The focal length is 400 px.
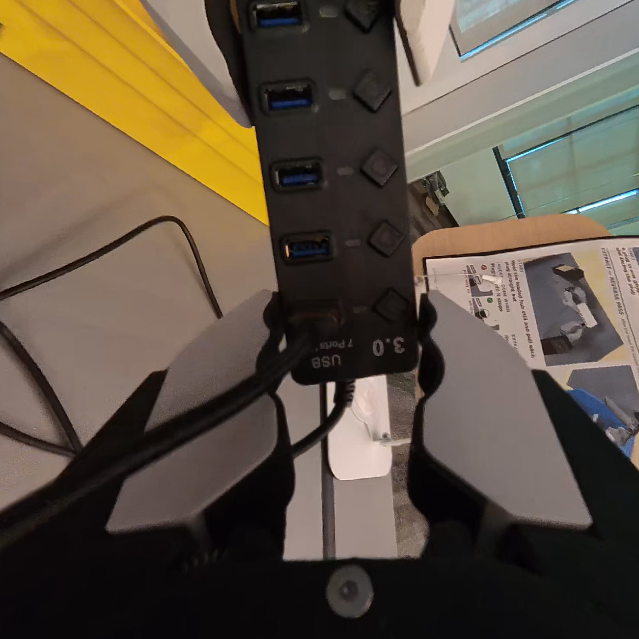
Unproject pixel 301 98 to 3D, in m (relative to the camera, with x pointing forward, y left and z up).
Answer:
(0.118, 0.004, 0.066)

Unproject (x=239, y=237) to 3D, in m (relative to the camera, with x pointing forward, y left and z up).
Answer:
(0.427, 0.080, 0.087)

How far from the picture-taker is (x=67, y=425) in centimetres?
25.2

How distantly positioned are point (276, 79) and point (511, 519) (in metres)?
0.125

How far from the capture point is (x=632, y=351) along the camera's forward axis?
37.3 centimetres

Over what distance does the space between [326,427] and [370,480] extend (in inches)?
16.51

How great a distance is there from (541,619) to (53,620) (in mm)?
61

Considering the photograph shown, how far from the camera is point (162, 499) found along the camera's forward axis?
68 millimetres

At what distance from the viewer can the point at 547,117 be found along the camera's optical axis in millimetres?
2982

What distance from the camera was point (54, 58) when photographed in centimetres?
27.6

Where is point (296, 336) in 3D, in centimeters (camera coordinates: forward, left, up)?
(11.6, 0.5, -0.5)

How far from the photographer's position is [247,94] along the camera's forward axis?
0.419 ft

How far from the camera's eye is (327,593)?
0.168ft

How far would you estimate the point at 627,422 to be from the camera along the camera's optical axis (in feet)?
1.162

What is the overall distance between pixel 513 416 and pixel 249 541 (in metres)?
0.054

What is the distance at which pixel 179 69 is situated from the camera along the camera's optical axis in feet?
0.885
